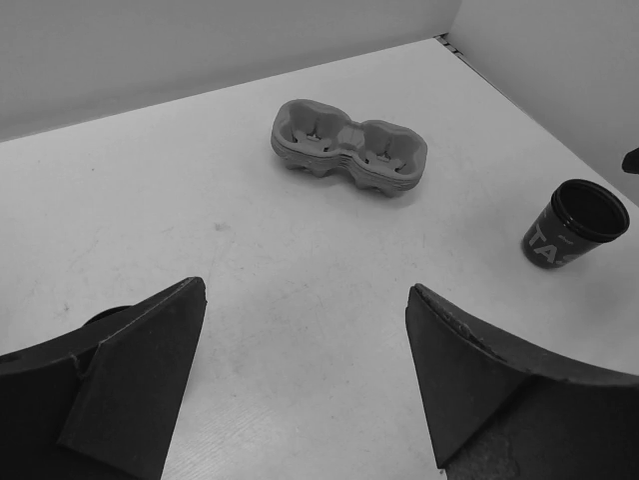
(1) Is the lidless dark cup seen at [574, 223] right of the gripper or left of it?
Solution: Right.
